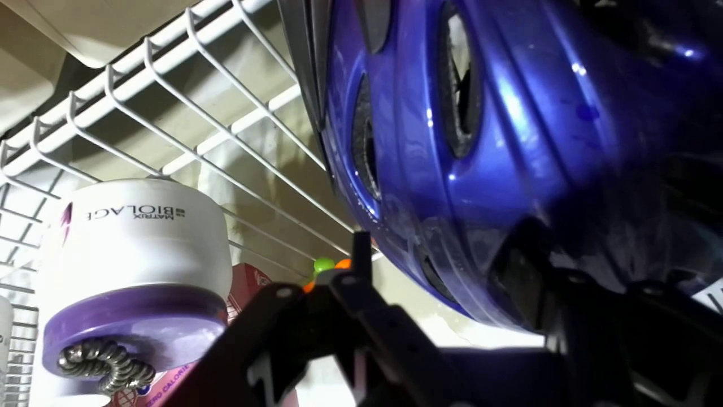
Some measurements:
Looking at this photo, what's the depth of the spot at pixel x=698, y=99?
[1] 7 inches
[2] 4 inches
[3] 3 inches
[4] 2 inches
2
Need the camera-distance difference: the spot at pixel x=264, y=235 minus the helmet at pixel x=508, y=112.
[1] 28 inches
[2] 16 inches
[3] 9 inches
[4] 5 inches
3
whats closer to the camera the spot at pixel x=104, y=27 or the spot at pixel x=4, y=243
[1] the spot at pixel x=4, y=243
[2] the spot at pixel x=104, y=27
1
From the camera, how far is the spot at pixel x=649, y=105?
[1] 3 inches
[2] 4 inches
2
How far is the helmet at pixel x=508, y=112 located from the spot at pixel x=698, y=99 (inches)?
2 inches
